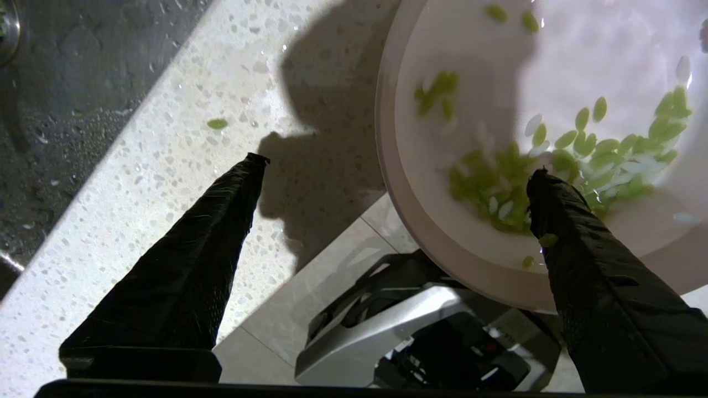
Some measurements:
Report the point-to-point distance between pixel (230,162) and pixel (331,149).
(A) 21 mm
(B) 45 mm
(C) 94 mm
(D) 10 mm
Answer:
B
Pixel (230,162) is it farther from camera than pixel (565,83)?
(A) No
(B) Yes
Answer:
B
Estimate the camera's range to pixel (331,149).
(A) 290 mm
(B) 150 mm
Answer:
B
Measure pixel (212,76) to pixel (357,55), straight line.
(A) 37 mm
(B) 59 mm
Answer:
B
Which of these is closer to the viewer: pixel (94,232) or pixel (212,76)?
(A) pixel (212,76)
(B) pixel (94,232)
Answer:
A
